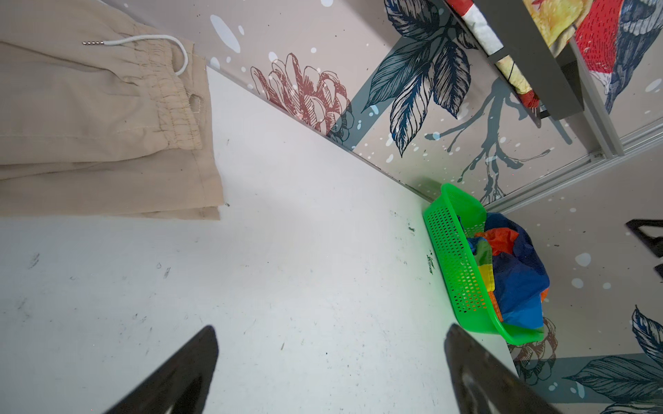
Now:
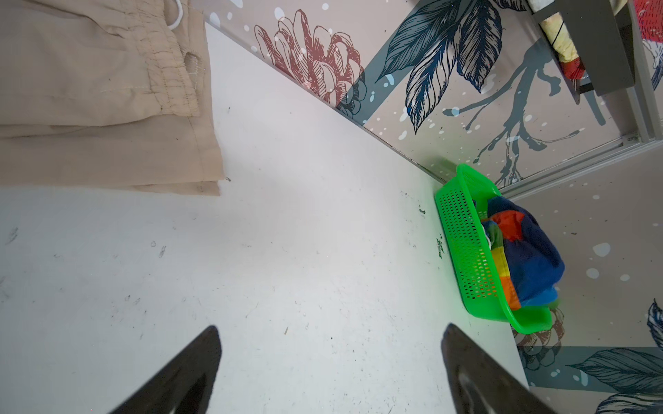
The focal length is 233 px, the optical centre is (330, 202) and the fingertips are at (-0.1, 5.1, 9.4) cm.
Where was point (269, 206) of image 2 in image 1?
[265, 228]
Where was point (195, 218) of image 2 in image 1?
[197, 241]
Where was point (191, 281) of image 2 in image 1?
[193, 299]
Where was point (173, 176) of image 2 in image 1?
[177, 203]
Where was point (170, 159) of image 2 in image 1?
[175, 188]
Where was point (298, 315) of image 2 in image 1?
[293, 331]
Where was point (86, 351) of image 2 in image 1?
[95, 367]
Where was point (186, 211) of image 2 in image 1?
[188, 235]
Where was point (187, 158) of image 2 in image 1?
[190, 186]
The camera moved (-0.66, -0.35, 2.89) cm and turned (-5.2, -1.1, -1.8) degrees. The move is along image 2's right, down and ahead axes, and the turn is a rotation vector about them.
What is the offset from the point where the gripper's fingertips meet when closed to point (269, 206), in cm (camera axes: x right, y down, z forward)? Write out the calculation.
In image 1: (265, 228)
Lens distortion: small
With the camera's turn undone = (265, 228) rotated by (5.2, 1.1, 1.8) degrees = (270, 205)
Disparity in x = 270 - 269 = 1 px, too small to triangulate
Estimated depth ≈ 33.0 cm
Right of the camera = (x - centre x) × depth / focal length = (269 - 330) × 33.0 / 233 = -8.6 cm
Down from the camera = (y - centre y) × depth / focal length = (206 - 202) × 33.0 / 233 = 0.6 cm
Offset = (right, down, depth) - fingertips = (-8.6, 0.6, 33.0) - (-0.1, 5.1, 9.4) = (-8.5, -4.5, 23.6) cm
Between the fingers? no
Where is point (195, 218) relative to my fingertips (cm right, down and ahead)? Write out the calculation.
In image 1: (197, 241)
Lens distortion: small
With the camera's turn undone = (197, 241) rotated by (5.2, 1.1, 1.8) degrees = (203, 215)
Disparity in x = 203 - 195 = 8 px, too small to triangulate
Estimated depth ≈ 26.7 cm
Right of the camera ≈ -15.4 cm
Down from the camera ≈ 1.7 cm
Offset = (right, down, depth) - fingertips = (-15.4, 1.7, 26.7) - (-0.1, 5.1, 9.4) = (-15.3, -3.4, 17.3) cm
Between the fingers? no
